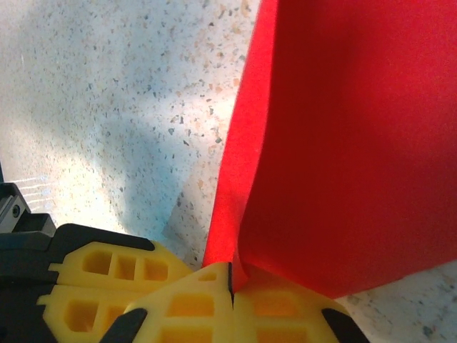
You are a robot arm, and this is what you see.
how far is the red paper at pixel (337, 194) off the gripper centerline, left or right? Round it. Spell it out.
three centimetres right
please estimate depth for the red paper at pixel (337, 194)
Round it. Spell it out.
eight centimetres
Determine the vertical component, in the gripper camera image, of the red paper at pixel (337, 194)'s offset from the gripper's pointing line. Round it. Spell it out.
three centimetres up
